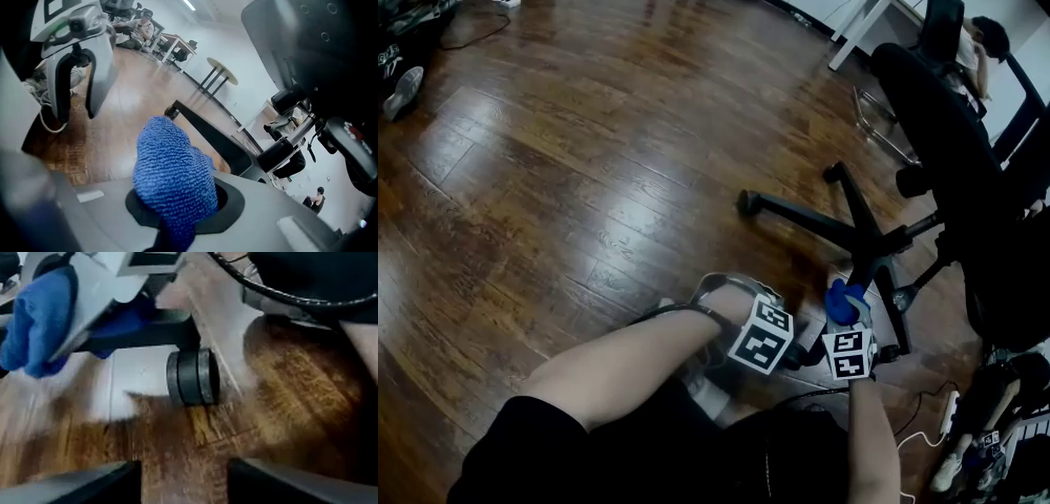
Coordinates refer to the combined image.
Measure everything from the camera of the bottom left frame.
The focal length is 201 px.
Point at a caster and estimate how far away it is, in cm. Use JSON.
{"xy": [192, 374], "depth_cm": 19.1}
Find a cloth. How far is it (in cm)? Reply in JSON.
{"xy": [40, 322], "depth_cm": 11.7}
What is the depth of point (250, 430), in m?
0.189
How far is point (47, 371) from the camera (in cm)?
16.9
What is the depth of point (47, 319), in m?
0.119
